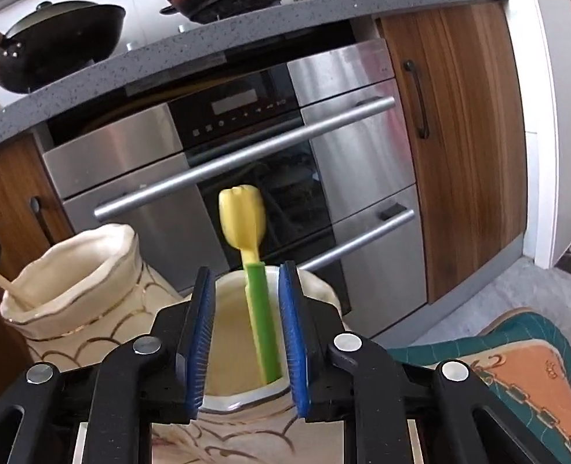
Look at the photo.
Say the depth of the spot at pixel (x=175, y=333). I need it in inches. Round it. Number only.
4

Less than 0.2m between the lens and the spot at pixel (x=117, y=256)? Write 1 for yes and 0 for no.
1

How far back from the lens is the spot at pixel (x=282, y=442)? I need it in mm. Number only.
116

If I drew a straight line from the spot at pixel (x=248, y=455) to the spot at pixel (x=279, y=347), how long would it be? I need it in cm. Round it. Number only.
5

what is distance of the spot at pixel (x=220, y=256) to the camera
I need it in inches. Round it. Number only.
22

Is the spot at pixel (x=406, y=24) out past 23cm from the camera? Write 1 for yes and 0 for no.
1

